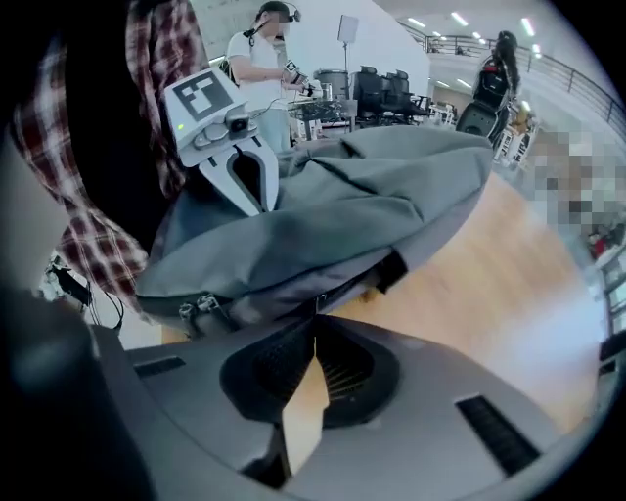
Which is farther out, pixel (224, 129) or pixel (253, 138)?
pixel (253, 138)
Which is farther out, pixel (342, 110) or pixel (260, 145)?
pixel (342, 110)
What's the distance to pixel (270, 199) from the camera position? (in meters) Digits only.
0.181
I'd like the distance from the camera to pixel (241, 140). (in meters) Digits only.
0.149
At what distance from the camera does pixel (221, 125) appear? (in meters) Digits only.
0.129
